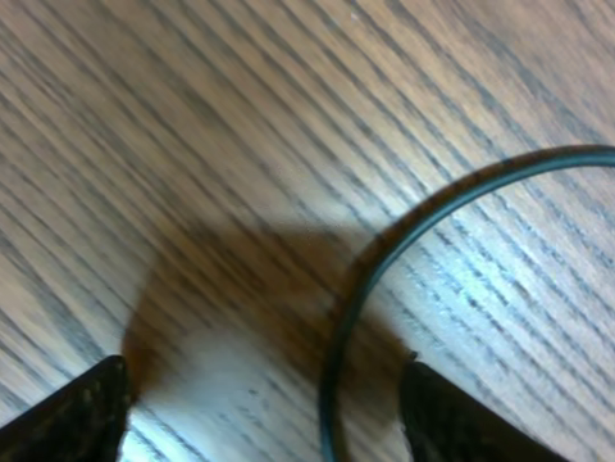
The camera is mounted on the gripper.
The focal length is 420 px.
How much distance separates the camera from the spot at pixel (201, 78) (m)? 0.089 m
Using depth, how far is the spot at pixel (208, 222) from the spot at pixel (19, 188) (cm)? 4.4 cm
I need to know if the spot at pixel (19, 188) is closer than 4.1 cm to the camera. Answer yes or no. No
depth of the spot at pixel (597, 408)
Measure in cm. 10.8 cm
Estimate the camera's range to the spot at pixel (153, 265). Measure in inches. 3.7 in
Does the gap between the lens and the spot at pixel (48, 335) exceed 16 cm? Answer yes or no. No
